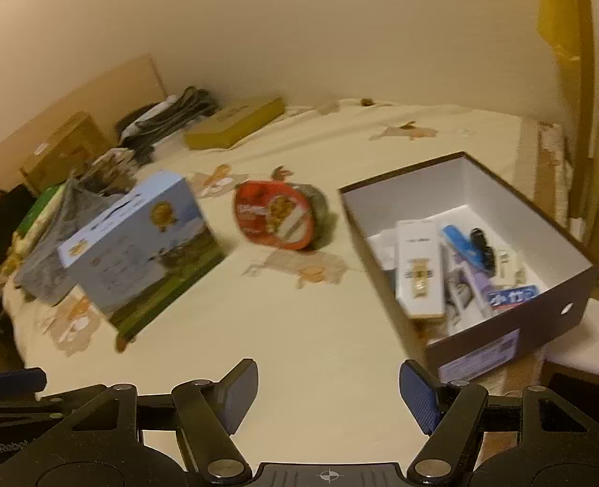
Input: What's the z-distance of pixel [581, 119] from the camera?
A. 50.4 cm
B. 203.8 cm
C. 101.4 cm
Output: A. 50.4 cm
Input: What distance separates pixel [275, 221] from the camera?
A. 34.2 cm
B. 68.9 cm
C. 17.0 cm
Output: B. 68.9 cm
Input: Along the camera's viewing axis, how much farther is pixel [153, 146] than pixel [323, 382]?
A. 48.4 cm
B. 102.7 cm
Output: B. 102.7 cm
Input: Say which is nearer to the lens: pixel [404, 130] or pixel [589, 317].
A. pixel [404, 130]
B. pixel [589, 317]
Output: B. pixel [589, 317]
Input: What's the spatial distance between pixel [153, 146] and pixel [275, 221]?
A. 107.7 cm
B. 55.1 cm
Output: A. 107.7 cm
